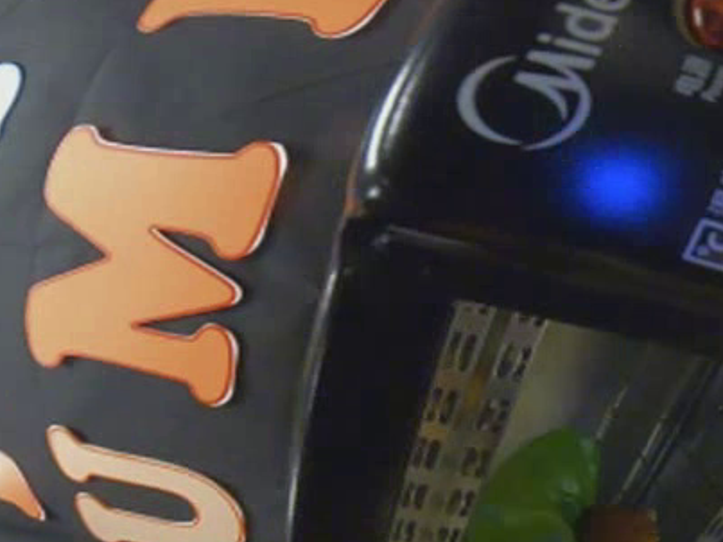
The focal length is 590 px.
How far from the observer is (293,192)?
0.543 m

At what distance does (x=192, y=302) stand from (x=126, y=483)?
32.1 centimetres

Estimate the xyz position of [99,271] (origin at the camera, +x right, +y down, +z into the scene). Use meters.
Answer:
(-0.288, -0.016, 0.596)

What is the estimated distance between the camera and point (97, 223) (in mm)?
581

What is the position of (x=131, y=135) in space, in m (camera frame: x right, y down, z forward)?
(-0.240, -0.162, 0.547)

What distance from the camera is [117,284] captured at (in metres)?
0.597

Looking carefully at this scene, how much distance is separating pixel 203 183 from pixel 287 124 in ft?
0.325

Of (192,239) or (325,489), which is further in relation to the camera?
(192,239)

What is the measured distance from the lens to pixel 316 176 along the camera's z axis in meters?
0.537

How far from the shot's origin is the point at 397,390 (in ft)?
0.299

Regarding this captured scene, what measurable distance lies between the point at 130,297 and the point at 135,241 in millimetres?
67

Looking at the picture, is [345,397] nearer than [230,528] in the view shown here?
Yes

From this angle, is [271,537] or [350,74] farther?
[271,537]

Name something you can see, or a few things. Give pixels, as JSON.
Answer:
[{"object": "toaster oven", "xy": [562, 196]}]

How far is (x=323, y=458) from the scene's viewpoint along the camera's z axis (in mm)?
96

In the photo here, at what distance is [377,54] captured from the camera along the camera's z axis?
499 millimetres

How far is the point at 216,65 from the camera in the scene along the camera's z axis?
522 mm

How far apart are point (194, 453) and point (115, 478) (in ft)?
0.483
